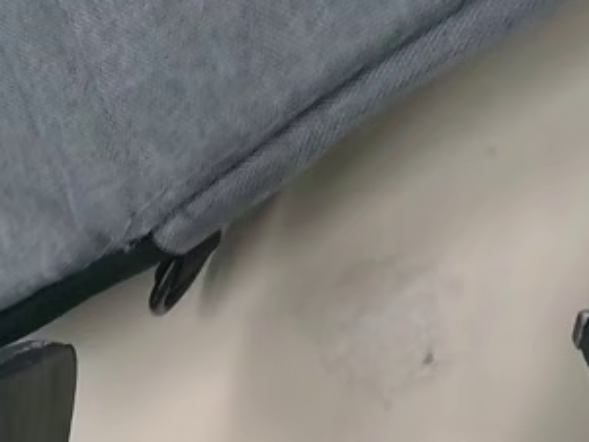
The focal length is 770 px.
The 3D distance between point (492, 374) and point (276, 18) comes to 6.1 centimetres.
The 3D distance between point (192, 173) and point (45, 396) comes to 3.7 centimetres.
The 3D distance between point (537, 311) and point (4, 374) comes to 7.6 centimetres.
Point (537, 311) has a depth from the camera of 11.4 centimetres.
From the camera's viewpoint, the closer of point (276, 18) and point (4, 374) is point (4, 374).
